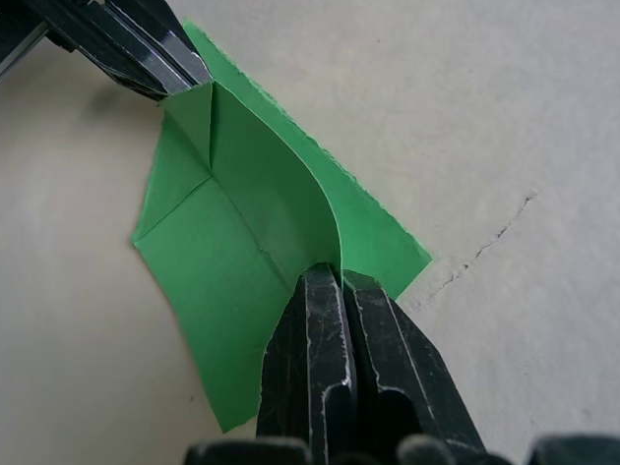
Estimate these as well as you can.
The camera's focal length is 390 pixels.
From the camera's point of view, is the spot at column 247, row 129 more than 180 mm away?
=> no
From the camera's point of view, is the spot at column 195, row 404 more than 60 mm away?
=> yes
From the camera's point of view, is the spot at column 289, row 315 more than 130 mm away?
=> no
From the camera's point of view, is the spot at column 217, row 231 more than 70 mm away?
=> yes
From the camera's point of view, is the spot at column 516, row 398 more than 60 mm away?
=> yes
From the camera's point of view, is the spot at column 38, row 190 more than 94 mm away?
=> yes
